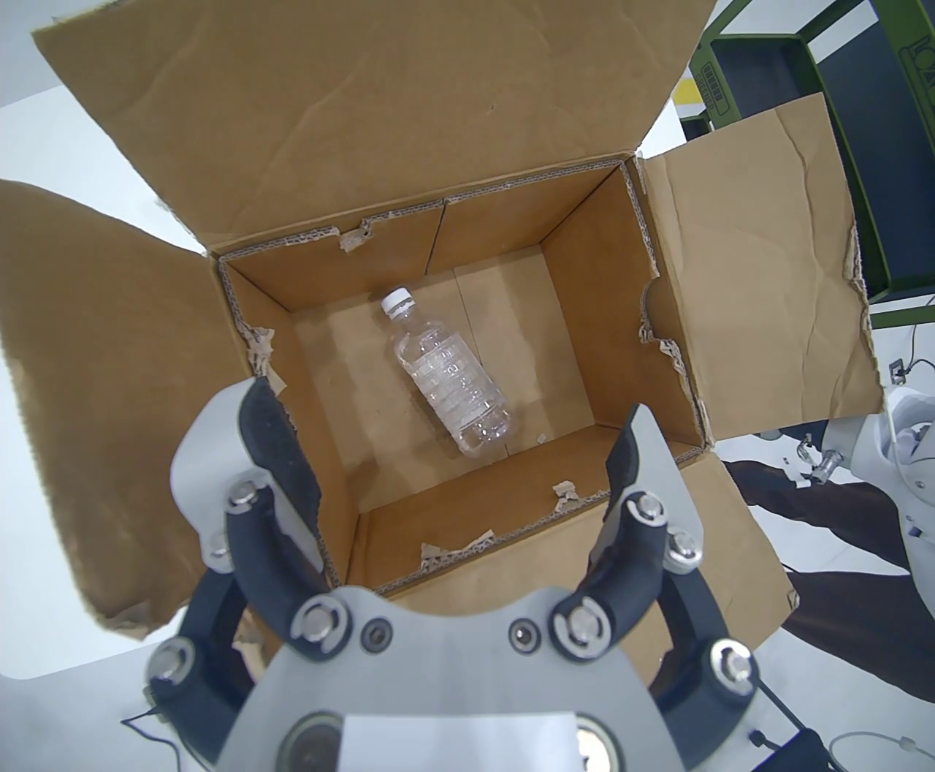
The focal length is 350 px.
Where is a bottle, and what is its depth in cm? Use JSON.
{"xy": [446, 371], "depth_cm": 33.7}
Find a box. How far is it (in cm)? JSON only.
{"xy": [342, 153], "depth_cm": 17.6}
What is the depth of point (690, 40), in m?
0.177
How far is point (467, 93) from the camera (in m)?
0.169
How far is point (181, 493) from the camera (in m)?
0.085
